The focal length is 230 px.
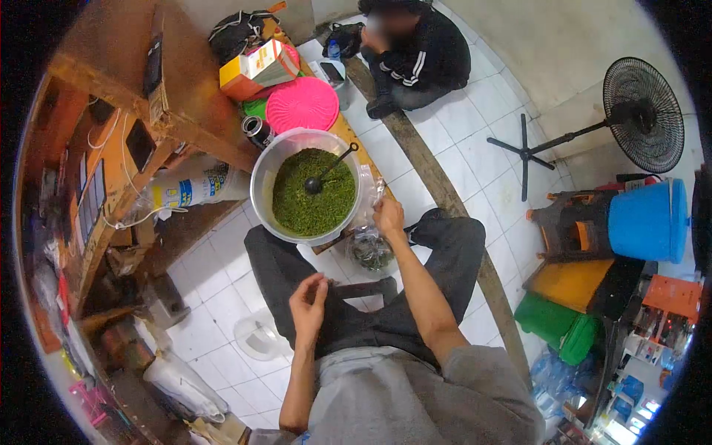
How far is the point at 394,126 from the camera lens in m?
1.16

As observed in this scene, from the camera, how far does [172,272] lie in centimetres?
105.0

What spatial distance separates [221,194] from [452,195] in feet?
3.65

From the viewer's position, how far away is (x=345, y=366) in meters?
0.42

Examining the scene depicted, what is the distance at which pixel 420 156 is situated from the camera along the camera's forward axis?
1.16 metres

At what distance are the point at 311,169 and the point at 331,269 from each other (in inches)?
28.74

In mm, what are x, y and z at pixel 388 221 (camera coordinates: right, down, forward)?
(67, 0, 590)

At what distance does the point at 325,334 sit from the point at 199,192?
654 millimetres

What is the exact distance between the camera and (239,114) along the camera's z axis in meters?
0.68

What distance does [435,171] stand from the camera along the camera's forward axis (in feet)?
3.82

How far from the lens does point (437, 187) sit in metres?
1.16

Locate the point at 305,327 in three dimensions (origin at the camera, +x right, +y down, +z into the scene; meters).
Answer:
(-0.108, 0.203, 0.395)

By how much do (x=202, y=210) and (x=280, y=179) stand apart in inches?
31.85

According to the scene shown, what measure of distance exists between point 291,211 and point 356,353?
0.38 metres

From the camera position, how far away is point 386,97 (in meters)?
1.09

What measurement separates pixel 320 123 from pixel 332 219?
338 millimetres

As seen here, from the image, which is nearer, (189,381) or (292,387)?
(292,387)

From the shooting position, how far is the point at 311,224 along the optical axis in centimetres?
54.2

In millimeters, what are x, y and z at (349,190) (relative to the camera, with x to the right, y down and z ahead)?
(-32, -75, 560)
